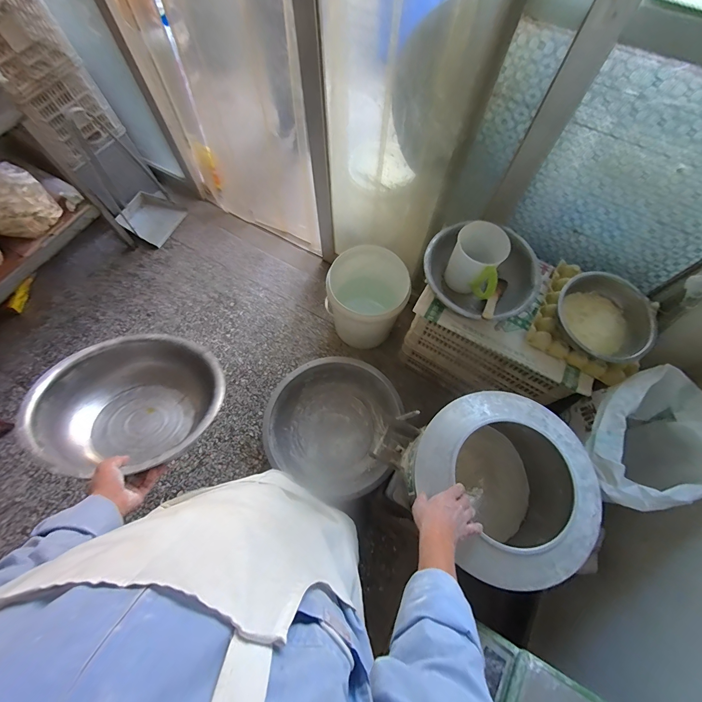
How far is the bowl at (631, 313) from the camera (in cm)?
85.4
